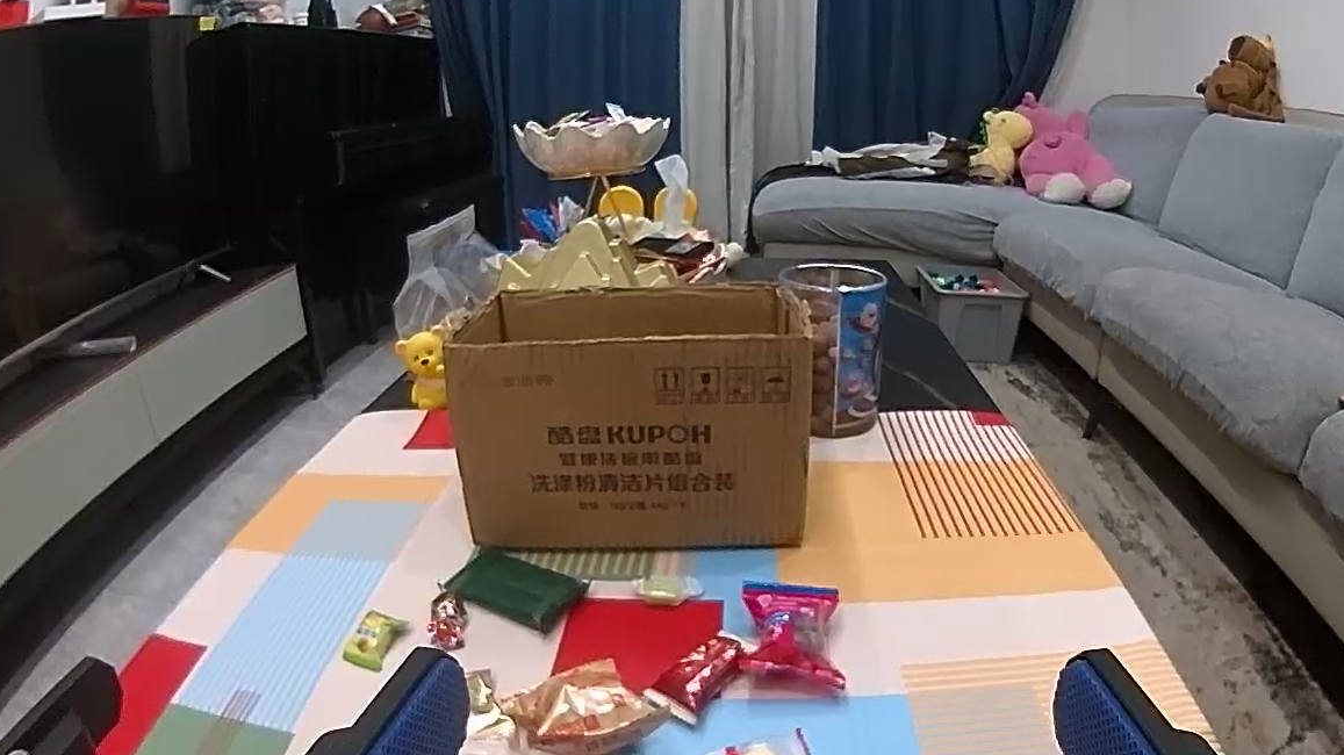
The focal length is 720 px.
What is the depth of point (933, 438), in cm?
65.7
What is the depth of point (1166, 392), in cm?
118.2
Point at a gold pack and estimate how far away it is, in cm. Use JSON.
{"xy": [584, 712], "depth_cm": 30.9}
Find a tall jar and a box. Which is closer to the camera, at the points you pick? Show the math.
Tall jar: pixel (840, 350), depth ≈ 61.8 cm
Box: pixel (631, 419), depth ≈ 43.6 cm
Depths: 43.6 < 61.8
Answer: box
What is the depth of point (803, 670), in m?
0.365
